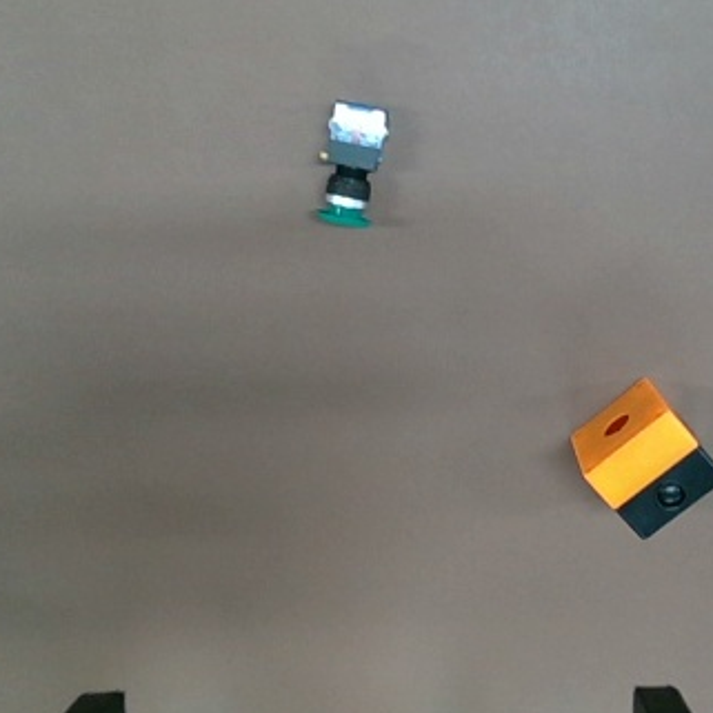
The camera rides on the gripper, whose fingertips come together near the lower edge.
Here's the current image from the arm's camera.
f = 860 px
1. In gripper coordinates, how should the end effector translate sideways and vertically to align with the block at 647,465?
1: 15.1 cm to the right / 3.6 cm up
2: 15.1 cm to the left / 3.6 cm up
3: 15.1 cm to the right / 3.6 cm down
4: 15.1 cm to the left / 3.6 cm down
3
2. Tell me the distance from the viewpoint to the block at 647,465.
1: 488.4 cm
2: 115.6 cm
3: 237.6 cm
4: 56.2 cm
4
